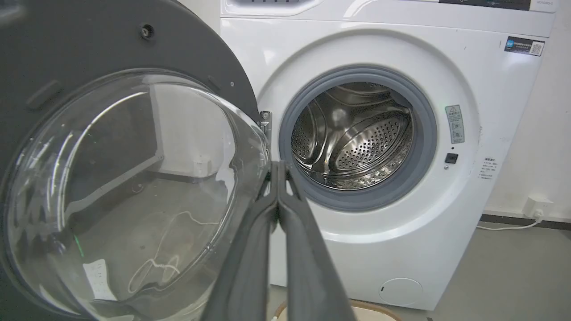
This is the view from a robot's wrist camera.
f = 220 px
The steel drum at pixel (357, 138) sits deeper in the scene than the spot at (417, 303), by ten inches.
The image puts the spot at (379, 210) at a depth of twenty-one inches.
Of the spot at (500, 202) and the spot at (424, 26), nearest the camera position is the spot at (424, 26).
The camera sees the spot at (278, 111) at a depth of nineteen inches.
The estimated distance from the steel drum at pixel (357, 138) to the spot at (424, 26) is twenty inches.
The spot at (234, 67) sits thirteen inches from the camera.
